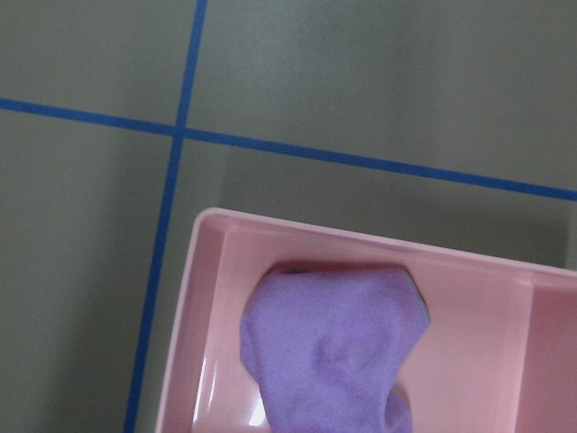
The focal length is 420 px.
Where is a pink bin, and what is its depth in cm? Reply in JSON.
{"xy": [203, 297], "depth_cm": 34.6}
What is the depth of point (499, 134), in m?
0.410
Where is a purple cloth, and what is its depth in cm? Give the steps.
Location: (329, 356)
Edges: (240, 350), (411, 350)
Apparent span = 411 - 240 = 171 px
Actual span ~ 15.3 cm
Depth = focal length * actual span / apparent span = 420 * 15.3 / 171 = 37.6 cm
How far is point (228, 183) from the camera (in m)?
0.399
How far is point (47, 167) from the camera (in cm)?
39.5
